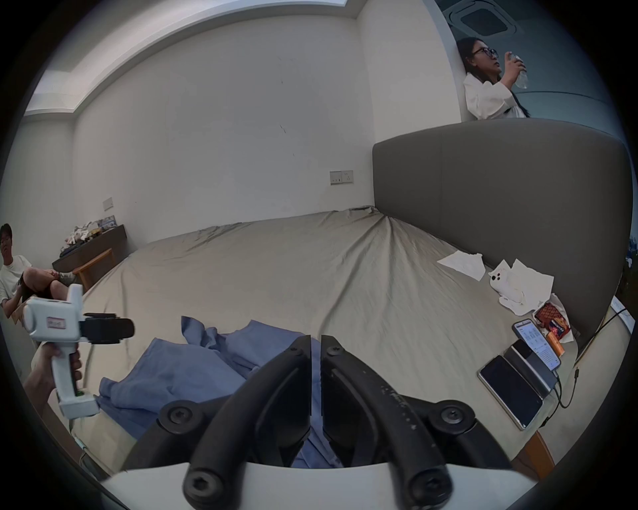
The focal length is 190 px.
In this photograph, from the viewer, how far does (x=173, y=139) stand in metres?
0.969

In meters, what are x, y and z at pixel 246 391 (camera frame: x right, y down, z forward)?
(-0.027, 0.050, 0.055)

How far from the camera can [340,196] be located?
54.04 inches

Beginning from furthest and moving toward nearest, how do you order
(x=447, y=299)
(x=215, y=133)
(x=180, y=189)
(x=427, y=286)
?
(x=180, y=189)
(x=215, y=133)
(x=427, y=286)
(x=447, y=299)

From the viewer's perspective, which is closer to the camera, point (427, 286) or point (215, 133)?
point (427, 286)

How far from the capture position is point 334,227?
1011 millimetres

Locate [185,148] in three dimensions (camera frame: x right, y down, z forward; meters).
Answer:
(-0.992, -0.799, 1.025)

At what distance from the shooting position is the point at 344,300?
44.7 centimetres

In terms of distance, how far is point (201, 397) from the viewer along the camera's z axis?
187mm

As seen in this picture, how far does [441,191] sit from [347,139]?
2.832ft

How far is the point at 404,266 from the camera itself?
563 millimetres

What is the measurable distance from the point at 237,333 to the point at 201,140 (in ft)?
4.565

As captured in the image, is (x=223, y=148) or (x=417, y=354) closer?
(x=417, y=354)

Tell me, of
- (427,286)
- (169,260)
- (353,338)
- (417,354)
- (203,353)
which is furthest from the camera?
(169,260)

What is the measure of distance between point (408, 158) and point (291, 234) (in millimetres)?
733

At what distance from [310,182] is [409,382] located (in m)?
1.311

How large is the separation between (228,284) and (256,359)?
33.7cm

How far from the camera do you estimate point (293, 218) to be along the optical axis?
1.309 meters

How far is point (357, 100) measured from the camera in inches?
42.89

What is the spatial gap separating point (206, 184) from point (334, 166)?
3.133 ft

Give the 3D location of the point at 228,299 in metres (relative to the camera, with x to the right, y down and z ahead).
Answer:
(-0.254, 0.123, 0.479)

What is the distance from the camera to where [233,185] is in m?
1.215

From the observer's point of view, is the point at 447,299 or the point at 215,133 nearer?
the point at 447,299
